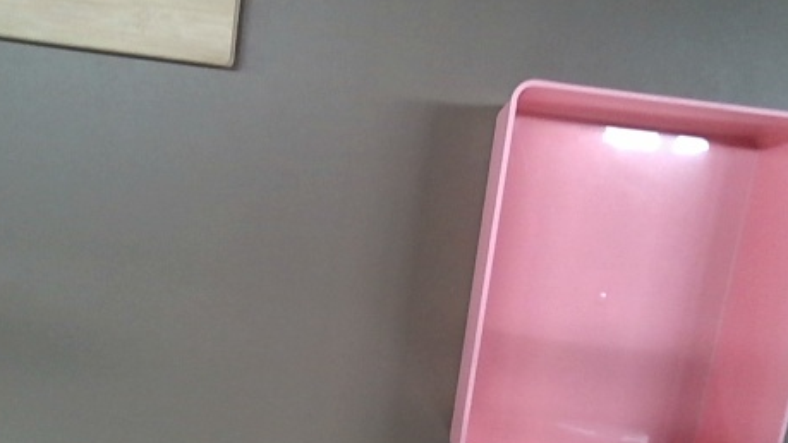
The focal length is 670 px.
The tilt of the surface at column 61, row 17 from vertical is 88°.
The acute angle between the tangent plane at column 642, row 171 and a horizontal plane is 0°.
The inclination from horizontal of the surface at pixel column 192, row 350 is 0°.
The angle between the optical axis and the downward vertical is 6°.
